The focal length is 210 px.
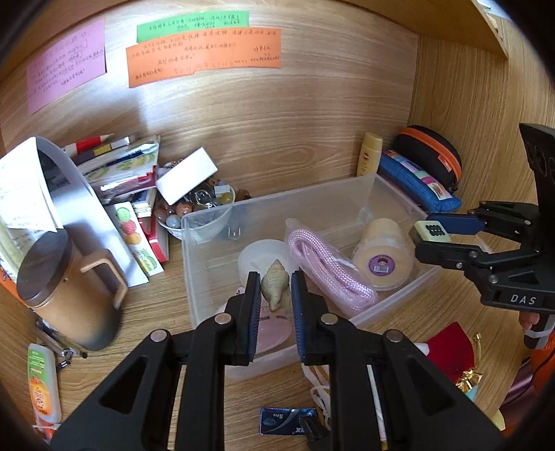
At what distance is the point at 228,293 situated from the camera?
0.726 ft

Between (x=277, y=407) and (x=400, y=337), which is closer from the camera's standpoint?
(x=400, y=337)

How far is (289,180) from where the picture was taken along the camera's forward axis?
14.50 inches

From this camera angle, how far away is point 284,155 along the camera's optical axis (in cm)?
33.7

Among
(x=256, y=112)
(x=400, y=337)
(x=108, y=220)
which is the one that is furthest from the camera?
(x=256, y=112)

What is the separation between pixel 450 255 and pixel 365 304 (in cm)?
7.6

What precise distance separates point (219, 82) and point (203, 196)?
0.507 feet

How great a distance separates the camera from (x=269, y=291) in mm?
113

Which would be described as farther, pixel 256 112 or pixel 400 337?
pixel 256 112

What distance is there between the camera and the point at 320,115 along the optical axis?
0.32m

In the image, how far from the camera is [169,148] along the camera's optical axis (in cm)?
25.6

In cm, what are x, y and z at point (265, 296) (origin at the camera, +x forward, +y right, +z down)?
(11.4, -0.7, 4.0)

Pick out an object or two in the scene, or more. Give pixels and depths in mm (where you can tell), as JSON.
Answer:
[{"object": "brown lidded mug", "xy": [66, 288]}, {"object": "pink round case", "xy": [274, 330]}, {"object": "white round tub", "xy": [264, 255], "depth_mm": 221}, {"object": "tan spiral seashell", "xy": [275, 288], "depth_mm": 114}, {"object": "cream tape roll", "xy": [383, 264], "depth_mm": 197}]

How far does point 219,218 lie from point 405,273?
209 mm

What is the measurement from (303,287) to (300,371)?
117 millimetres

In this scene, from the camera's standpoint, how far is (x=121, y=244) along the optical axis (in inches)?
7.08

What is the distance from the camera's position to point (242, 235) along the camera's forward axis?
0.847 ft

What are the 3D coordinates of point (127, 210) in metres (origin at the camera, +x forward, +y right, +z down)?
(0.174, -0.150, -0.014)
